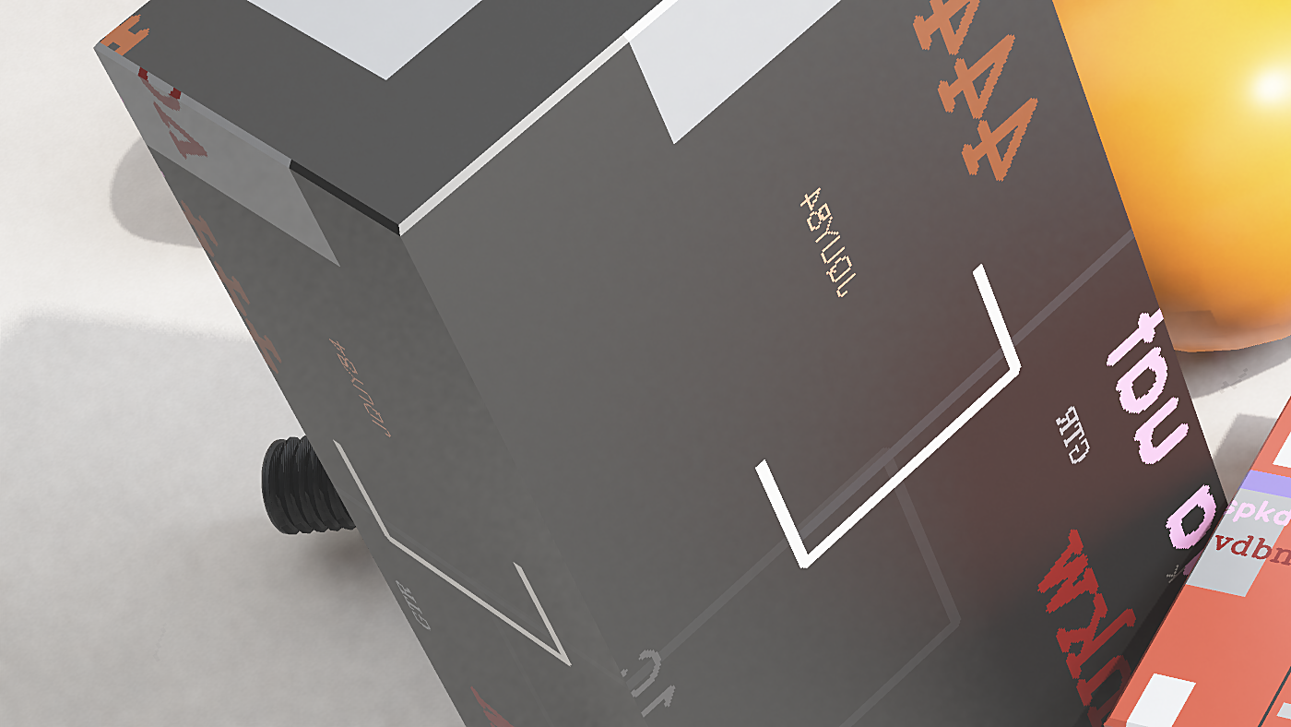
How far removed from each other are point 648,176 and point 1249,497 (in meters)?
0.131

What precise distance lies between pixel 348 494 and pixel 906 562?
7.8cm

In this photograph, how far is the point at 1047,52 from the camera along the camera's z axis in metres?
0.575

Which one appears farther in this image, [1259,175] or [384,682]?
[384,682]

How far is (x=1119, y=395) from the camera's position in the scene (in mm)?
612

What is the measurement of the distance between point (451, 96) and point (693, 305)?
0.144 feet

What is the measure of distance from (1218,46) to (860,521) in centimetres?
10.5

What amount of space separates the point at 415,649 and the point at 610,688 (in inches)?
5.05

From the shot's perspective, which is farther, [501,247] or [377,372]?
[377,372]

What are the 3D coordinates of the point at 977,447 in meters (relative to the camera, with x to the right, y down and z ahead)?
(0.044, 0.011, 0.597)

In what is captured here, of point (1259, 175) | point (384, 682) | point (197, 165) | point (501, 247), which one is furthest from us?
point (384, 682)

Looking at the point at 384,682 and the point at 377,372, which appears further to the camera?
the point at 384,682

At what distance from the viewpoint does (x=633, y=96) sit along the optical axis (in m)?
0.531

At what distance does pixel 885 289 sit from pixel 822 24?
0.042m

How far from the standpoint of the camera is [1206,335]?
66.6 cm

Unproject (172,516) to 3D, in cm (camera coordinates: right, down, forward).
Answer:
(-7.9, 2.5, 74.2)

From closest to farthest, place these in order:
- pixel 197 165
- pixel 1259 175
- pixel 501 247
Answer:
pixel 501 247 → pixel 197 165 → pixel 1259 175

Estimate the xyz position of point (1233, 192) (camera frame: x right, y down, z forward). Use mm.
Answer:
(85, -25, 647)

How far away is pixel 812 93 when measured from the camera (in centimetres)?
55.1

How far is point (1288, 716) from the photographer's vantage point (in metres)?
0.600

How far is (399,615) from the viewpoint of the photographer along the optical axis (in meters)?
0.709

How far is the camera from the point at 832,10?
547 millimetres

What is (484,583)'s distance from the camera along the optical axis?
0.591m
